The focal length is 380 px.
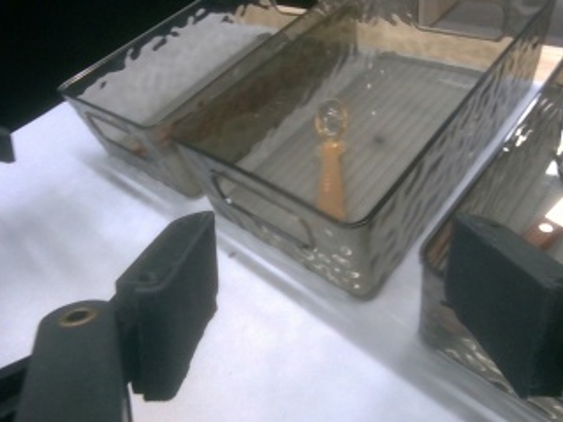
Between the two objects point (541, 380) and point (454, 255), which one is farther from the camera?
point (454, 255)

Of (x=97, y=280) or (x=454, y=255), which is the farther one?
(x=97, y=280)

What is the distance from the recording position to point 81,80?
35.5 cm

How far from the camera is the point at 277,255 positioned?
0.876ft

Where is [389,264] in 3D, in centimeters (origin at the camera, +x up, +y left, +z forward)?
(-3.2, -6.5, 22.6)

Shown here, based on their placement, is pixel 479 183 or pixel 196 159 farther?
pixel 196 159

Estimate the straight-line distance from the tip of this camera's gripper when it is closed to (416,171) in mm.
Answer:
100

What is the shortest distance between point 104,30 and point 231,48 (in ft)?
1.02

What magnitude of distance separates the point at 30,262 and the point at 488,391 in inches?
13.39

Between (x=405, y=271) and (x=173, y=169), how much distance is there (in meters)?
0.19

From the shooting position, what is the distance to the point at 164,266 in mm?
72

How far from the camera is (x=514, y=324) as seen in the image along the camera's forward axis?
0.07 metres

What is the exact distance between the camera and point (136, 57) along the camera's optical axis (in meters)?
0.39

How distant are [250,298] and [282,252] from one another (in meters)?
0.04

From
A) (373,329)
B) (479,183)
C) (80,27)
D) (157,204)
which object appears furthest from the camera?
(80,27)

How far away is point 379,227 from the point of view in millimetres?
185

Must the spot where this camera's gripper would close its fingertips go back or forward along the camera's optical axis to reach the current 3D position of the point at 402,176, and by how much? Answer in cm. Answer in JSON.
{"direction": "forward", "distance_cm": 7.2}

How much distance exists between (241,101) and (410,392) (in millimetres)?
234

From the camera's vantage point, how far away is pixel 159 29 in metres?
0.40

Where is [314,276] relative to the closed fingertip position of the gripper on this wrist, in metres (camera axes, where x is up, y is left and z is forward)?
(-0.037, -0.008, 0.137)

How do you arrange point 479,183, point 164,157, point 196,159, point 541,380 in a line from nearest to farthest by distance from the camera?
point 541,380, point 479,183, point 196,159, point 164,157

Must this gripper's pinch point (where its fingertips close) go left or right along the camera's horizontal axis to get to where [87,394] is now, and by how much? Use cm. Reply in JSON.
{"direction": "left", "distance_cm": 3.8}

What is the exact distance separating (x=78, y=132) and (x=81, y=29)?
293 millimetres

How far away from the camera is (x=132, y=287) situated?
0.218 ft

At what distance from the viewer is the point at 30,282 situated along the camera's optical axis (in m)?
0.31

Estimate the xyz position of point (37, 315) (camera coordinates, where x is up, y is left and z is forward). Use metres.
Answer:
(-0.076, 0.177, 0.283)

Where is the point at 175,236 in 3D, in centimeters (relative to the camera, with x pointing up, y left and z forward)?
(-0.6, 2.3, 8.4)
